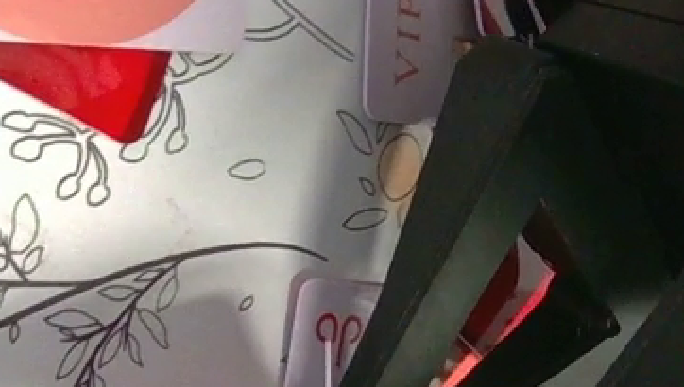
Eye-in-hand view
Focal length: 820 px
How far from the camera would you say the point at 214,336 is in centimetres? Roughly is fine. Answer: 12
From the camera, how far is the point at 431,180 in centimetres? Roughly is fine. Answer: 13
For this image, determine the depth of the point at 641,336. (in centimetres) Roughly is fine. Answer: 9
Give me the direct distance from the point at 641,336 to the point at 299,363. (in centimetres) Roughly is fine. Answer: 6
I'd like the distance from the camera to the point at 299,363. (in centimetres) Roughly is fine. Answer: 13
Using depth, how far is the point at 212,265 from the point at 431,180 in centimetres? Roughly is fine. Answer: 4
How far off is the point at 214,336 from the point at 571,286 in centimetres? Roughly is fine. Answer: 7
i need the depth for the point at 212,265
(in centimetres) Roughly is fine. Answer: 12
